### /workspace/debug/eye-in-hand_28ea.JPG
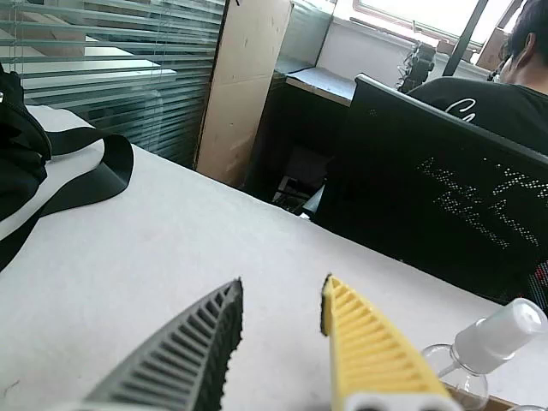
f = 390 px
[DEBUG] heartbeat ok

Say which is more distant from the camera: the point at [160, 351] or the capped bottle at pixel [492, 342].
The capped bottle at pixel [492, 342]
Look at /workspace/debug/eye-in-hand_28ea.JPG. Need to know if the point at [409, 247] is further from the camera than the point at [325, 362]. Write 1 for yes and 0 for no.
1
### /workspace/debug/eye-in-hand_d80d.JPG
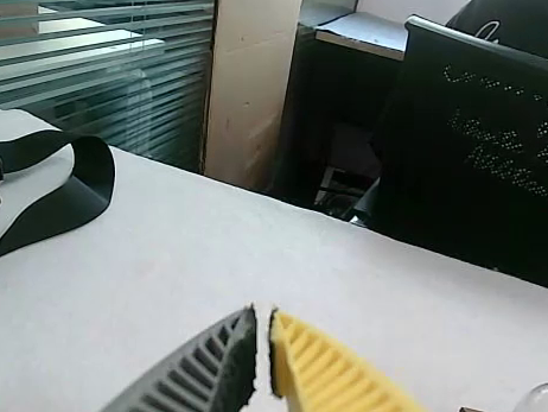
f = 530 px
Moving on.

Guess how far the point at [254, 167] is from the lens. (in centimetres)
Around 164.7 centimetres
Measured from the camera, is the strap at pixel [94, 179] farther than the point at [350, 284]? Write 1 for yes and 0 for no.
1
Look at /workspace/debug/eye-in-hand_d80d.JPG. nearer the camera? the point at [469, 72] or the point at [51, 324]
The point at [51, 324]
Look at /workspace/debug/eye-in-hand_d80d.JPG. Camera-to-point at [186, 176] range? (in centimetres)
Around 57.9 centimetres
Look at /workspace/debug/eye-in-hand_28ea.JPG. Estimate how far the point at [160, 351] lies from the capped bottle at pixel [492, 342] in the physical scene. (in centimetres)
Around 17.3 centimetres
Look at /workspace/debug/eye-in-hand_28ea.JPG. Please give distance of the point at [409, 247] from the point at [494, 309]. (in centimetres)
Around 19.5 centimetres
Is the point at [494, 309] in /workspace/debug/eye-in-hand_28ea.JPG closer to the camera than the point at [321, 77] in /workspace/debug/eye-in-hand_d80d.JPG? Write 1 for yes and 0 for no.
1
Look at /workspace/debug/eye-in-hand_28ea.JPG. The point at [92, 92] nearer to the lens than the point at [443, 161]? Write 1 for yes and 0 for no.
0
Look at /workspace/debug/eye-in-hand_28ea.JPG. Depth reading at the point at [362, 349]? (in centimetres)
Around 10.0 centimetres
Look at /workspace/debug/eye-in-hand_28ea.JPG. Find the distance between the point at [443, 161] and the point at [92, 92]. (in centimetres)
Around 69.6 centimetres
